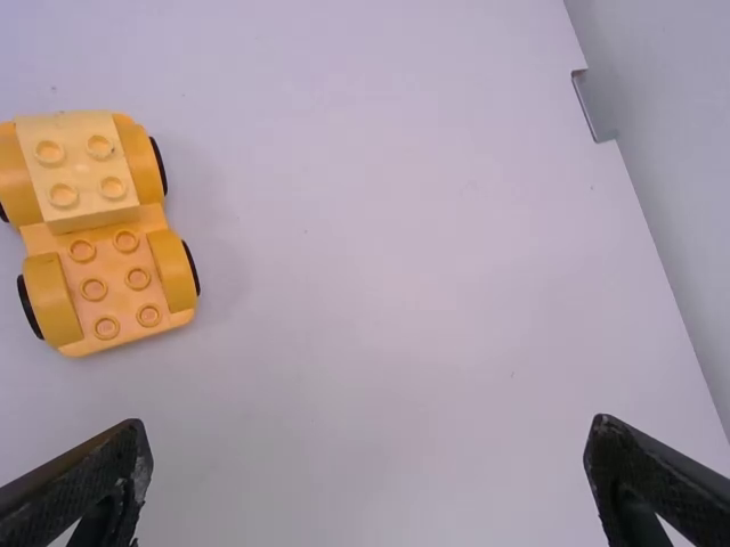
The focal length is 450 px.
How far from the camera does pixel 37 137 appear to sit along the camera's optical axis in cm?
15.6

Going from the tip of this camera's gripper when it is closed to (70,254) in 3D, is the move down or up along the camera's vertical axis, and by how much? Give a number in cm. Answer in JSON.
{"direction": "up", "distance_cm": 4.4}

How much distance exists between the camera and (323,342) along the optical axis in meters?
0.234

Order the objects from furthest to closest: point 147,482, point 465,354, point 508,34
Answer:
point 508,34 > point 465,354 > point 147,482

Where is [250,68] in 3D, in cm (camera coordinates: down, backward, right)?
(-11.4, -24.1, -6.3)

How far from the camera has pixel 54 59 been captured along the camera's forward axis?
19.8cm

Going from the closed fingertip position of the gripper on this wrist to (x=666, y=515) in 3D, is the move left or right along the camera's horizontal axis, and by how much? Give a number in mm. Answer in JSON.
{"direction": "right", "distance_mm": 47}

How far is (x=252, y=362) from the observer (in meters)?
0.215

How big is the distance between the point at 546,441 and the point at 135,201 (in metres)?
0.277

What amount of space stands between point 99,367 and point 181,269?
56mm

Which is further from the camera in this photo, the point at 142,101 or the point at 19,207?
the point at 142,101

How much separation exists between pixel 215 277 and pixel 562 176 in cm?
27.4

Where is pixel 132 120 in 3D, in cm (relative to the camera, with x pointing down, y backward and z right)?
(-6.8, -18.9, -10.0)

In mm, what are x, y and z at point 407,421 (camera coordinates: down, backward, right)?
(79, -248, 23)

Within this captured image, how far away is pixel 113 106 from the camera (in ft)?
0.677

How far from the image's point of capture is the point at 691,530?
0.065 m

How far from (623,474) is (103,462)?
0.094 m

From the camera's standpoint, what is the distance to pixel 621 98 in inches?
15.63

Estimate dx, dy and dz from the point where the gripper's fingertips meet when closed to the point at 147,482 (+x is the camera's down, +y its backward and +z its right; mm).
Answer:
(9, 0, -48)

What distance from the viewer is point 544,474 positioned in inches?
11.29

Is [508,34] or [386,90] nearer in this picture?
[386,90]

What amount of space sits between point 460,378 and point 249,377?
0.414ft

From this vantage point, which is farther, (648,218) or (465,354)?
(648,218)

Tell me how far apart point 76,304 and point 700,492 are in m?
0.191

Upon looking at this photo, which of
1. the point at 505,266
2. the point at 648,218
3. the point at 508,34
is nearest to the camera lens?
the point at 505,266

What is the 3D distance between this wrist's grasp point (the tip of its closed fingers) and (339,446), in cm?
14.3

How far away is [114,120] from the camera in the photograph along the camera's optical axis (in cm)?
18.0
